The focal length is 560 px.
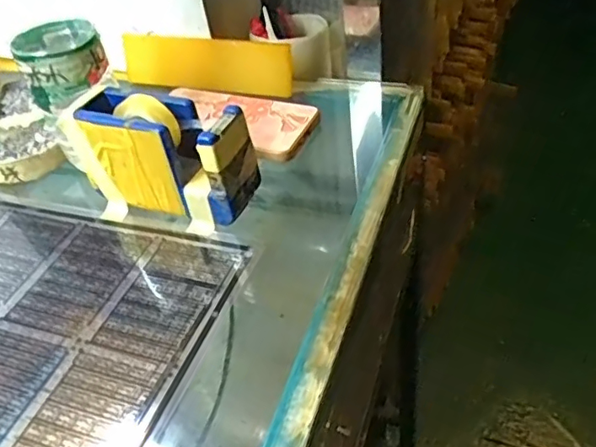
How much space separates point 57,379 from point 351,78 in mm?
398

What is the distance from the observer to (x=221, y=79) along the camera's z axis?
1.945 feet

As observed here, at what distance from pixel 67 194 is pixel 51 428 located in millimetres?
260

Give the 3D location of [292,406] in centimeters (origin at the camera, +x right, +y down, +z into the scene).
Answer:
(-0.3, 10.4, 31.8)

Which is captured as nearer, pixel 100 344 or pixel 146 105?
pixel 100 344

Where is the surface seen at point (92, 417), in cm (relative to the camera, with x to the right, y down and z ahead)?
(-11.7, 11.0, 32.3)

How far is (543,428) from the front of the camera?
3.575 feet

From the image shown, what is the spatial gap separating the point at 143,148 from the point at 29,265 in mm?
125

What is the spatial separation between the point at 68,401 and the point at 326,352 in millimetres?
153

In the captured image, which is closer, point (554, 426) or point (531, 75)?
point (554, 426)

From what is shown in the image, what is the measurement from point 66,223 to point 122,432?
20.7cm

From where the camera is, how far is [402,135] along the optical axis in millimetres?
497

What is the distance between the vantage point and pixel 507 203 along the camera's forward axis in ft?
4.497

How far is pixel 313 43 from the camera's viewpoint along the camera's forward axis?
1.951ft

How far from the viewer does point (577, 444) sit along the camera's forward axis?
1056mm

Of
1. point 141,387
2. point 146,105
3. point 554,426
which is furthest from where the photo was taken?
point 554,426

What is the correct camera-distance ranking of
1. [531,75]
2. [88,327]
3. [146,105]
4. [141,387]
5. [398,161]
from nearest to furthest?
1. [141,387]
2. [88,327]
3. [146,105]
4. [398,161]
5. [531,75]

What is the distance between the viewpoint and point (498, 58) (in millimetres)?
1247

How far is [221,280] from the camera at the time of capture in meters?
0.387

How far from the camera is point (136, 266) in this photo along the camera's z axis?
1.343 ft

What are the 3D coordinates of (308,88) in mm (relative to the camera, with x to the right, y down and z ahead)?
(12, -142, 595)

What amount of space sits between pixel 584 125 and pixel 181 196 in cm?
140.7

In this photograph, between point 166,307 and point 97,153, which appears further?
point 97,153
